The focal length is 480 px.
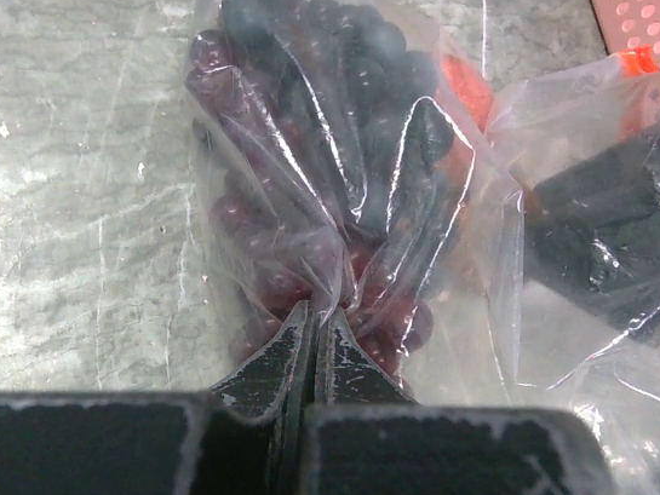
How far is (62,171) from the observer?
0.178 metres

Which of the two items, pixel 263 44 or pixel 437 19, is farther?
pixel 437 19

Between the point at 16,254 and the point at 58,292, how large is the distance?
0.061ft

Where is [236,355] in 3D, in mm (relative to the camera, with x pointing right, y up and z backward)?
(-36, -42, -183)

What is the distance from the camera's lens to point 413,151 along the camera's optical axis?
0.181 metres

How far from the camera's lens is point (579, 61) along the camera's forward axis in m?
0.356

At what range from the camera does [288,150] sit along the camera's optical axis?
0.171 meters

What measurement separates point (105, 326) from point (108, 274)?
1.9 cm

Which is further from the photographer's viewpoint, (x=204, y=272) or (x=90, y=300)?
(x=204, y=272)

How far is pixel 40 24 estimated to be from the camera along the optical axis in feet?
0.619

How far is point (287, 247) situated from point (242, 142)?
44mm

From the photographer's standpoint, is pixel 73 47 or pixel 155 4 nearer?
pixel 73 47

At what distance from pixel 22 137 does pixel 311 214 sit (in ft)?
0.363

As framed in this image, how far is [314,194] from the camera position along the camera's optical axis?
0.166 meters

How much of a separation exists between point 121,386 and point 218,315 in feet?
0.140

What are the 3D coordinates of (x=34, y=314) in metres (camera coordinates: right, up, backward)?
(-0.101, -0.023, -0.162)

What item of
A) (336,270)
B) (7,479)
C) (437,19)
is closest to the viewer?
(7,479)

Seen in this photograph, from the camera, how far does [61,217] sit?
174 mm

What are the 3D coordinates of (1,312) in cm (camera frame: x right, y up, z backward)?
(-10.9, -2.2, -15.8)

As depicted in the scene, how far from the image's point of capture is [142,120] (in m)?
0.196

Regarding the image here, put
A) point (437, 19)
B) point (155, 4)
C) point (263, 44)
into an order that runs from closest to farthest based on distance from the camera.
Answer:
point (263, 44) < point (155, 4) < point (437, 19)

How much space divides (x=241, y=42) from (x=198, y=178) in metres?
0.055

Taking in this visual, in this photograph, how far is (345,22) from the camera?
0.191 meters
